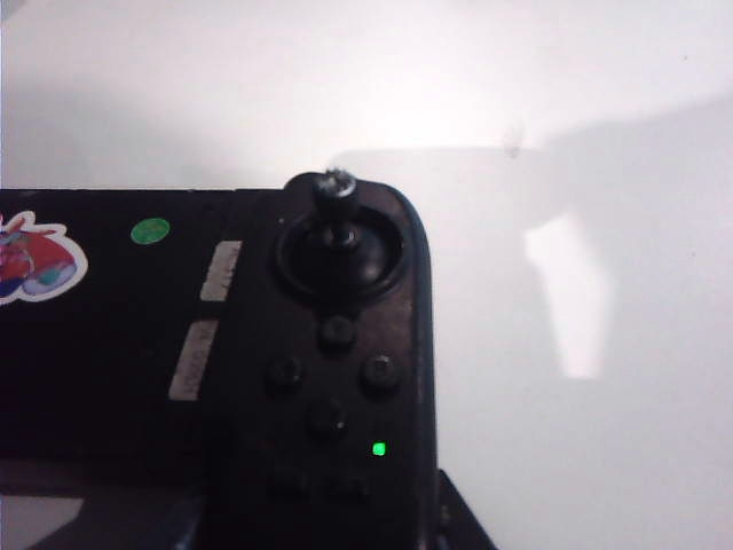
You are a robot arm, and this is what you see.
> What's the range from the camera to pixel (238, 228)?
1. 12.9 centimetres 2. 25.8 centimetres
1
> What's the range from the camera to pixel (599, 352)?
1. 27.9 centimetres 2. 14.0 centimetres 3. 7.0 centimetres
2
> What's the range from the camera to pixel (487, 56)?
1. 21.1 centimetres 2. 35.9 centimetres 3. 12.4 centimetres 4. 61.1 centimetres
1
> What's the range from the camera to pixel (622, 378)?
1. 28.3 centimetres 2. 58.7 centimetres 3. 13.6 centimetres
3
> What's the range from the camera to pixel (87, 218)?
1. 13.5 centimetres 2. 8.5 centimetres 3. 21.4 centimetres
1
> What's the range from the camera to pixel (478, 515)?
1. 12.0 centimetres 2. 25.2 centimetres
1
